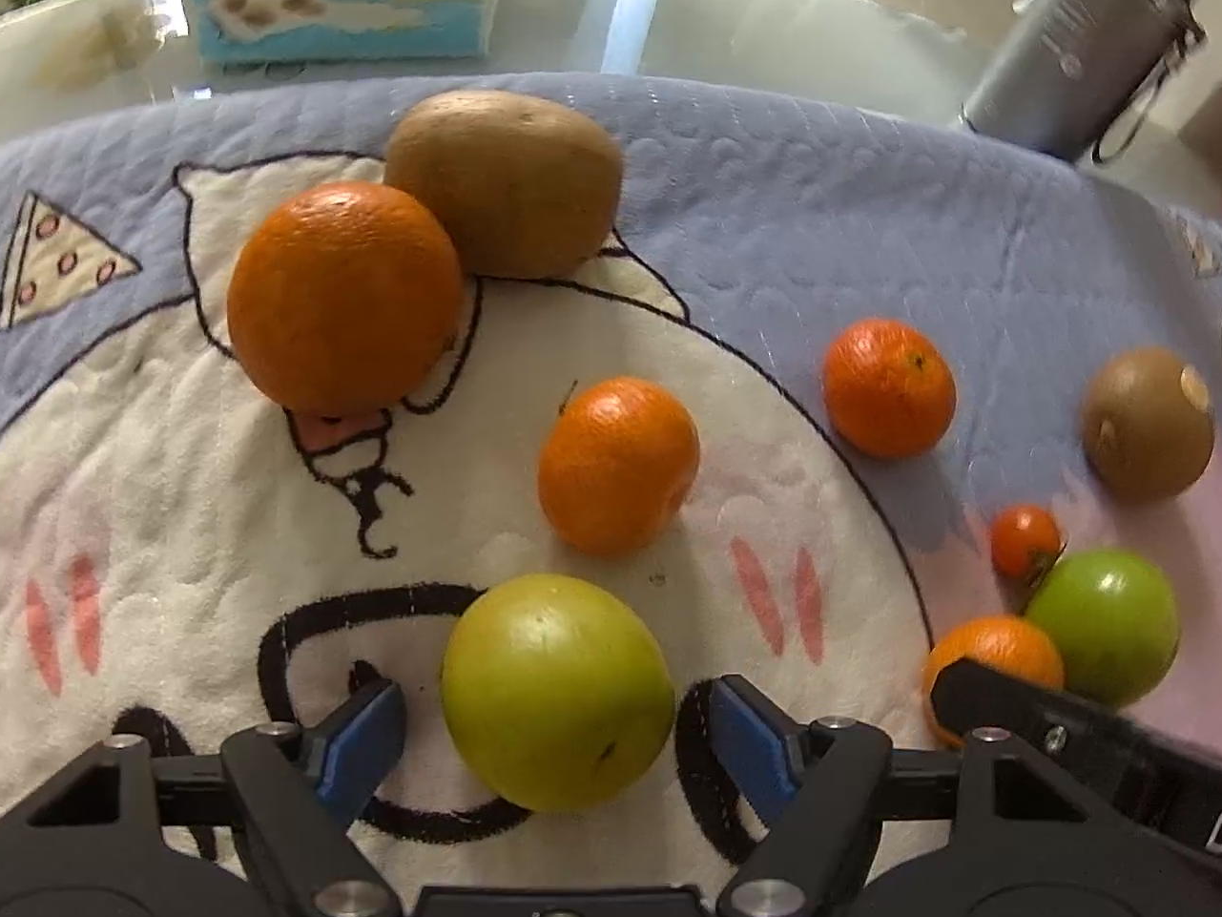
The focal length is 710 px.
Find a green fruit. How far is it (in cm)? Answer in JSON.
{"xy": [552, 687], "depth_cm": 11.8}
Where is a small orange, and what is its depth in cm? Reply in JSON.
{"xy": [621, 450], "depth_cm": 14.8}
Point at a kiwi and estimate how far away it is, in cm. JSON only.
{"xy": [1146, 416], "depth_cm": 18.3}
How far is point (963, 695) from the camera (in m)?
0.147
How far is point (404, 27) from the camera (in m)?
0.245
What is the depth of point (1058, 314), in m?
0.236
